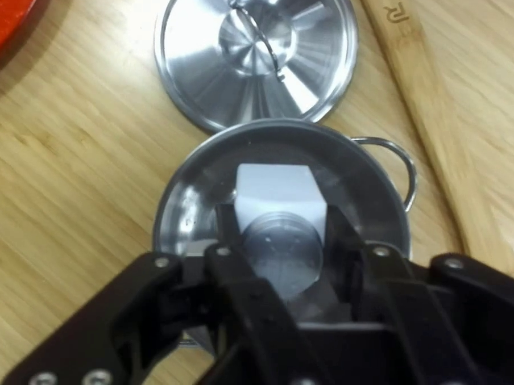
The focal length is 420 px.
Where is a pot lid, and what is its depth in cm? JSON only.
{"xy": [255, 52], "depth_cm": 25.2}
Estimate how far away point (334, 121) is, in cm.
25.4
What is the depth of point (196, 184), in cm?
20.1
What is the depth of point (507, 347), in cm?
10.6
